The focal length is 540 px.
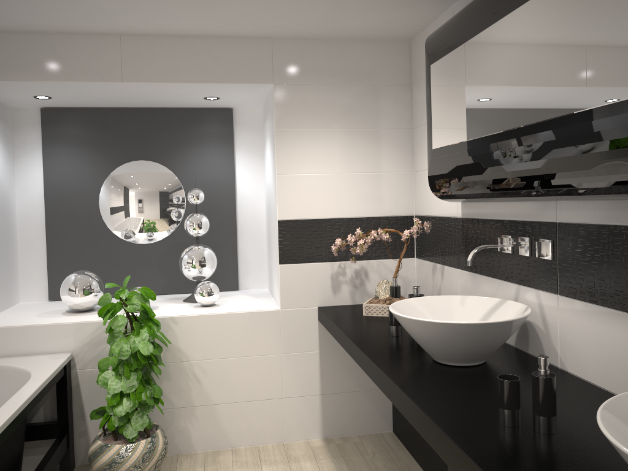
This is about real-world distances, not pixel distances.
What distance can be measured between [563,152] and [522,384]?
829mm

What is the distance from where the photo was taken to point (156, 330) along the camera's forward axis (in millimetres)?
3007

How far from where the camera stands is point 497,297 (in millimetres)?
2520

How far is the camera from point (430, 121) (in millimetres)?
2576

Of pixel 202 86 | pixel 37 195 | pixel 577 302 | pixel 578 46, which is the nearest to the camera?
pixel 578 46

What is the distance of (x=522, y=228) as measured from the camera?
2.29 metres

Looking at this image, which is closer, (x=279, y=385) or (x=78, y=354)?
(x=78, y=354)

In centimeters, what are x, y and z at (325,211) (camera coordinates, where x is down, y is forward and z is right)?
(-4, 343, 7)

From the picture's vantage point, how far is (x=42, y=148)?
3915 millimetres

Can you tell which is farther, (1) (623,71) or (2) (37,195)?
(2) (37,195)

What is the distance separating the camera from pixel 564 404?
1.71m

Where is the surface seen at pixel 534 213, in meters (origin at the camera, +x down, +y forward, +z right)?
(-0.02, 2.21, 0.89)

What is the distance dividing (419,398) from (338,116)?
2.06 m

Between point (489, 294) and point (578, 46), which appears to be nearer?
point (578, 46)

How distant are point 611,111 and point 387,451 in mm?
2524

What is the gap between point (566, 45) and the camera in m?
1.57

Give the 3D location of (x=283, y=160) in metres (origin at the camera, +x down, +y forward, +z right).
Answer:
(-0.35, 3.38, -0.19)

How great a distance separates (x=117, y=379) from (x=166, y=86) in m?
1.73

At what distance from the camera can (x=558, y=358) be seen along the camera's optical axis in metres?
2.08

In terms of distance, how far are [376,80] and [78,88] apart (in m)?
1.84

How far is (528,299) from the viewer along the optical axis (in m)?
2.27

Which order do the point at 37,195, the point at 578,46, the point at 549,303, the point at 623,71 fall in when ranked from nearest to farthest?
the point at 623,71 → the point at 578,46 → the point at 549,303 → the point at 37,195

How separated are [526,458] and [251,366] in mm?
2227
